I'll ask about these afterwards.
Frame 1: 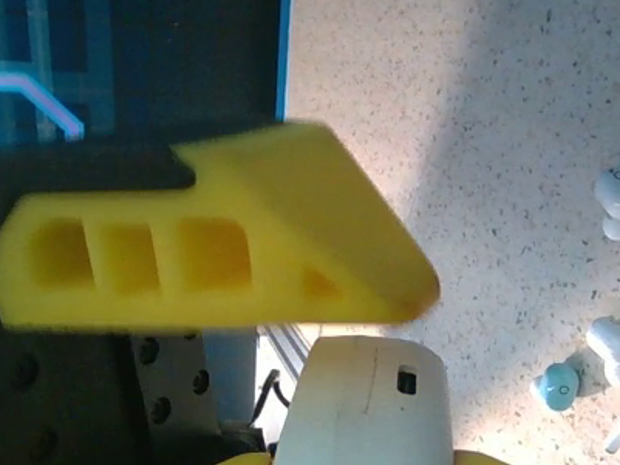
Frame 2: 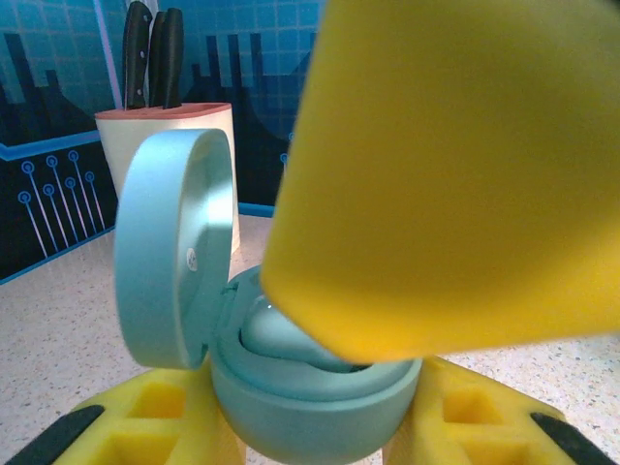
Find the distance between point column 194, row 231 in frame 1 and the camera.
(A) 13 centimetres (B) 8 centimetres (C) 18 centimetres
B
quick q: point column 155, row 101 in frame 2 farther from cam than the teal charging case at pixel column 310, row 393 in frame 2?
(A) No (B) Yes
B
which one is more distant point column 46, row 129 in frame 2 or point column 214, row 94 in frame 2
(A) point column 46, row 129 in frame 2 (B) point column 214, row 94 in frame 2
B
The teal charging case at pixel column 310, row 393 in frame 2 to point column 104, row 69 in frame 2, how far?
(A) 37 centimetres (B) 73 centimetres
B
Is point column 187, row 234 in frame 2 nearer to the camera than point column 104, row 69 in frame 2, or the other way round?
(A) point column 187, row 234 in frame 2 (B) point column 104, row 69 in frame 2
A
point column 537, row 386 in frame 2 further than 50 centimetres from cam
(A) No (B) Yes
A
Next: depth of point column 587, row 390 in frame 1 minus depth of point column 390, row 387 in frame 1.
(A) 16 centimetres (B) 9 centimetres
A
